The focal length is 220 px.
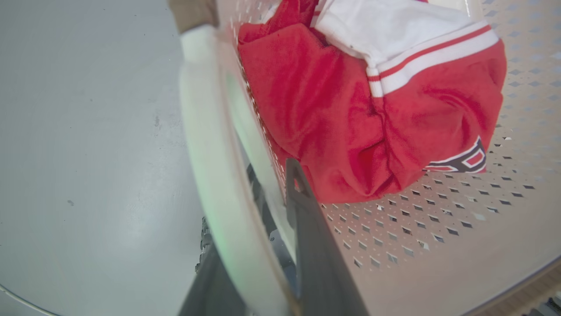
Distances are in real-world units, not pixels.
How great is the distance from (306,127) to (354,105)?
0.131ft

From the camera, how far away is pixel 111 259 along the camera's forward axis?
455 millimetres

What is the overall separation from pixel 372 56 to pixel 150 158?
1.407 ft

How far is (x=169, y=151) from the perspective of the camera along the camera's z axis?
1.405ft

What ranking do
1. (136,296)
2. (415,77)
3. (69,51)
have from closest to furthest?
1. (415,77)
2. (69,51)
3. (136,296)

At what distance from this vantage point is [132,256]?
0.47m

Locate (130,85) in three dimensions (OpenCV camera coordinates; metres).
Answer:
(-0.273, -0.119, 0.383)

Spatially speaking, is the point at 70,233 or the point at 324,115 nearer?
the point at 324,115

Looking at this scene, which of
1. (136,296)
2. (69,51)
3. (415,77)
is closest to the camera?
(415,77)

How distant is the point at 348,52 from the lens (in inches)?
6.63

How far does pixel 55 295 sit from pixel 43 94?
44.5 centimetres

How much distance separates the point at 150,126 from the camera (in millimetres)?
407

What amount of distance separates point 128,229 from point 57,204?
5.53 inches

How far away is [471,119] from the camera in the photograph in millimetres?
160

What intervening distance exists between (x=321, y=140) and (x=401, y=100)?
66 mm

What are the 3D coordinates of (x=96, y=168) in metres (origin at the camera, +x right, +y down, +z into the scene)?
(-0.358, 0.035, 0.406)

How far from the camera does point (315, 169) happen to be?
6.72 inches

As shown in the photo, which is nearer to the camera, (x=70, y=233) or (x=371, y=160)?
(x=371, y=160)

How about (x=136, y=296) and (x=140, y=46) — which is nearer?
(x=140, y=46)

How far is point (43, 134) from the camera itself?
368 millimetres

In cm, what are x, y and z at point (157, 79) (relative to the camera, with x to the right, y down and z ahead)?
(-22.7, -13.1, 39.1)

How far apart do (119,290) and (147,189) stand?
0.878 ft

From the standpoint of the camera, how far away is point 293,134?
0.560 ft
